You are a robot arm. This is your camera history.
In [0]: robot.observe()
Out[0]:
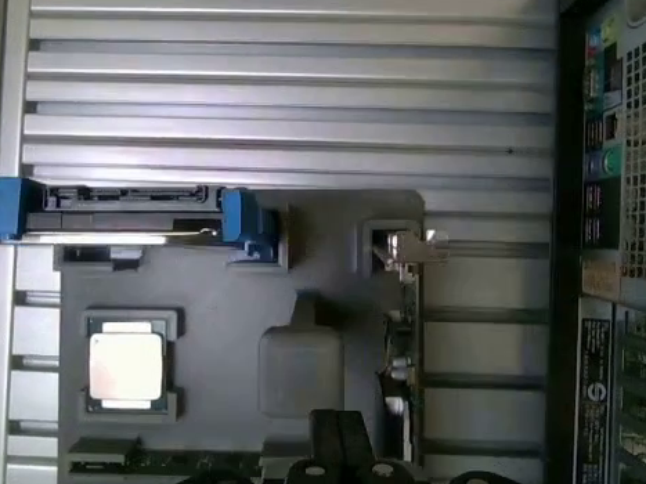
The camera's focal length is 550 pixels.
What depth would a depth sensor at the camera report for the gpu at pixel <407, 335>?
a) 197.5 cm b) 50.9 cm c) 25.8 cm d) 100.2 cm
c
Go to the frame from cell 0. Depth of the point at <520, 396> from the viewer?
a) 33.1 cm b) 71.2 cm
a
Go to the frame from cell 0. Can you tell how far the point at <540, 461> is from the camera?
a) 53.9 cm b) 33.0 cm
b
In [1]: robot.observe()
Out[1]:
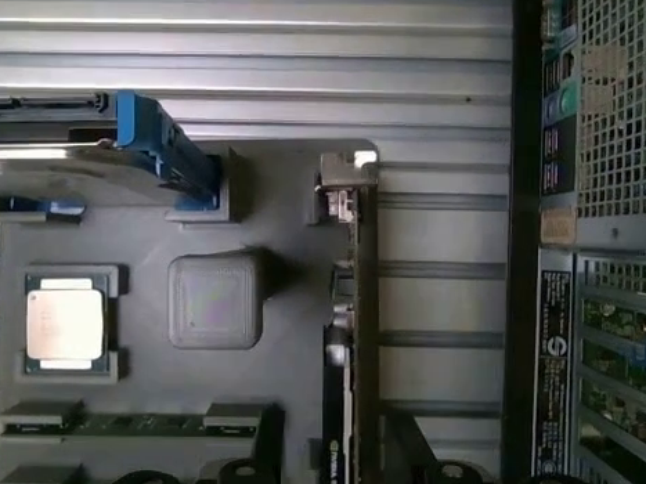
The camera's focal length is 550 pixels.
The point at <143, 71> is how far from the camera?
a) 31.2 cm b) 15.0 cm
a
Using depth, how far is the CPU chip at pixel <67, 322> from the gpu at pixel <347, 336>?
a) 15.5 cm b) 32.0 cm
a
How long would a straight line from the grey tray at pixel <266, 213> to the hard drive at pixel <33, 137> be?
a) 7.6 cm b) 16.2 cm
b
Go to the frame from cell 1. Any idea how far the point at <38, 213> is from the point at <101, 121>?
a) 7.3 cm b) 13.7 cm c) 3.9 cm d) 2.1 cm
b
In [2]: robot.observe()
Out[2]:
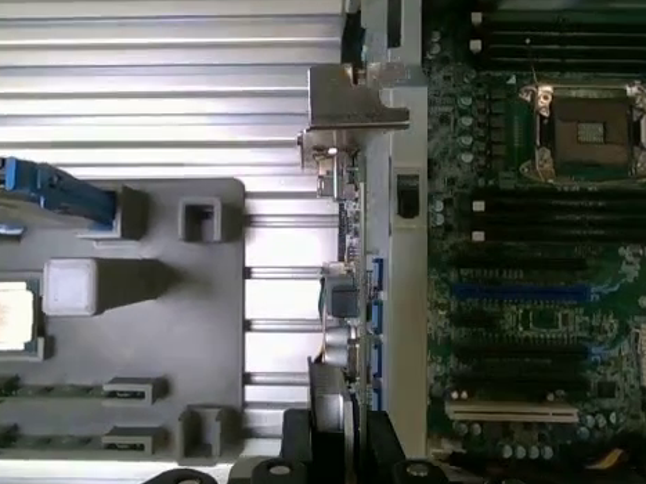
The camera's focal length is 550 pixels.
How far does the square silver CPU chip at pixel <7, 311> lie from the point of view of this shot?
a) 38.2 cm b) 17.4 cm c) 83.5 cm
a
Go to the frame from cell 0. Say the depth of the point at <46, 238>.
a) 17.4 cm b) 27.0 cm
a
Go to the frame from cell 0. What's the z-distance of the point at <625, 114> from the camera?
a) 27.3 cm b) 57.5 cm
a
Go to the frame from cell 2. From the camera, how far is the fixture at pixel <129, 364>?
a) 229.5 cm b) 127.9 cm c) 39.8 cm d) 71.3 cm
c
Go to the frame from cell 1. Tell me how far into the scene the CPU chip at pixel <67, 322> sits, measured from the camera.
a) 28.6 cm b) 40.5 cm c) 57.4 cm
a
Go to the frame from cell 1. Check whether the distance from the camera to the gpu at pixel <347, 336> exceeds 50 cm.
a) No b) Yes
a
